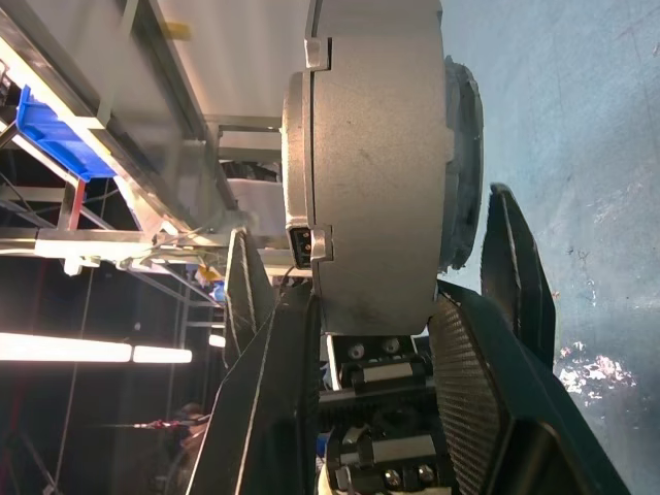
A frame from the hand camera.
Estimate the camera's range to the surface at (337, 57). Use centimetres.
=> 7.7 centimetres
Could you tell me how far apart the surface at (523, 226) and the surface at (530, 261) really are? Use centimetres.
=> 0.9 centimetres
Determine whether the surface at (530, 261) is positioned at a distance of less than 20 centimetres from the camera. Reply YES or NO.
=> YES
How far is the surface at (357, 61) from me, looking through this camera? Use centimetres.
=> 7.7 centimetres
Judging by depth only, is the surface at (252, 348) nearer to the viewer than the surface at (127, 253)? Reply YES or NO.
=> YES
